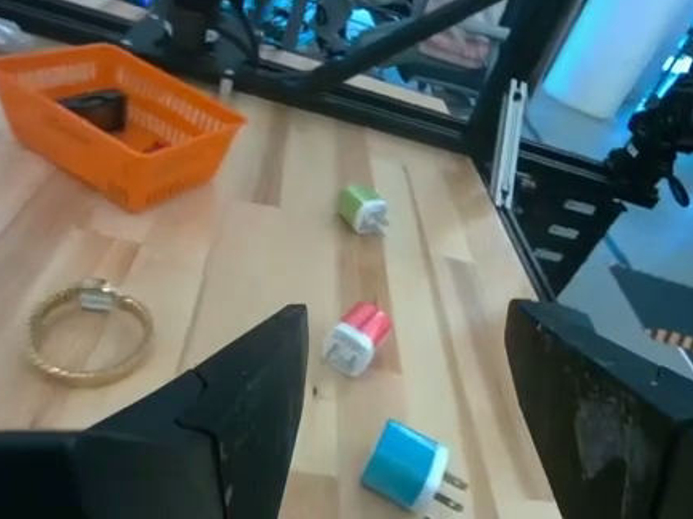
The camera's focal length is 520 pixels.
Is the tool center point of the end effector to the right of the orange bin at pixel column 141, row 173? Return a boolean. True
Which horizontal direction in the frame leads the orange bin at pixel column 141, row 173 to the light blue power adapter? Right.
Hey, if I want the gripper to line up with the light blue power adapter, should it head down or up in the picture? Down.
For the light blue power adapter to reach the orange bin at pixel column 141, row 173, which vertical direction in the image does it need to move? Up.
